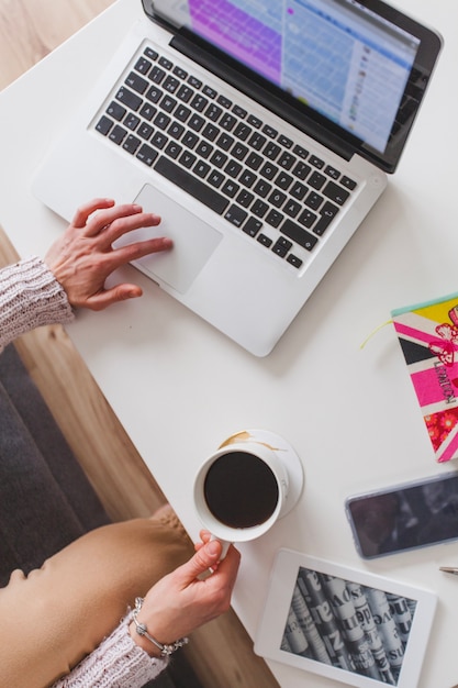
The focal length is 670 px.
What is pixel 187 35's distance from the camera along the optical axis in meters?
0.78

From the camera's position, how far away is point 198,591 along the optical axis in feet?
2.56

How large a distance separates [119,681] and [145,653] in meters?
0.05

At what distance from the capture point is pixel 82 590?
92 centimetres

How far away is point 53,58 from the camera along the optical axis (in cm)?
82

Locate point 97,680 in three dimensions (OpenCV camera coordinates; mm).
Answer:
(-165, 421, 841)

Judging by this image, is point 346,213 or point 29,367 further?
point 29,367

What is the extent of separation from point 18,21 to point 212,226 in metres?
0.68

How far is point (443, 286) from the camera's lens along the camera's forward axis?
2.54 feet

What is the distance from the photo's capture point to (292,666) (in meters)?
0.79

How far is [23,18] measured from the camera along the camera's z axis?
117 centimetres

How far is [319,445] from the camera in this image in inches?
30.8

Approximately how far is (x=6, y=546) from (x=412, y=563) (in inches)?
23.8

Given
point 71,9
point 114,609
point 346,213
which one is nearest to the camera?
point 346,213

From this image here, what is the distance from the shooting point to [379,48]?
59 cm

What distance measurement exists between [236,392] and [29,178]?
0.36 m

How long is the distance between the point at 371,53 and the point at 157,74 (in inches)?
11.3

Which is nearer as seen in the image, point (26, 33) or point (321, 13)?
point (321, 13)

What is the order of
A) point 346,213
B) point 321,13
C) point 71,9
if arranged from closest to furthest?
1. point 321,13
2. point 346,213
3. point 71,9

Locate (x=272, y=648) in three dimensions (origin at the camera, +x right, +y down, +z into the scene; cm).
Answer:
(5, 35, 78)

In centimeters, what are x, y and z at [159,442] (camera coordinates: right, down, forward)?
(-8, 12, 80)

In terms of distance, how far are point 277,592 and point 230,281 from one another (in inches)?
14.4
